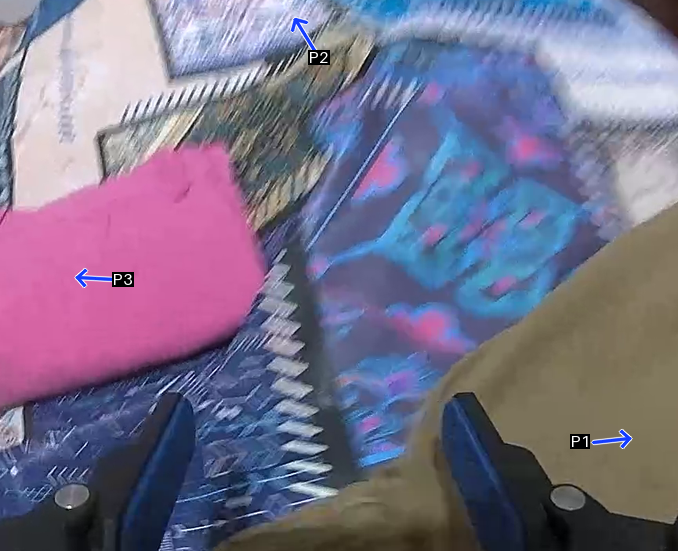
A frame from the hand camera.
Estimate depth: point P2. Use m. That's 0.42 m.
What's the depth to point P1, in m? Estimated at 0.13 m.
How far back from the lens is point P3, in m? I'd say 0.25 m.
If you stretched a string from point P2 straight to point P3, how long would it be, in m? roughly 0.32 m
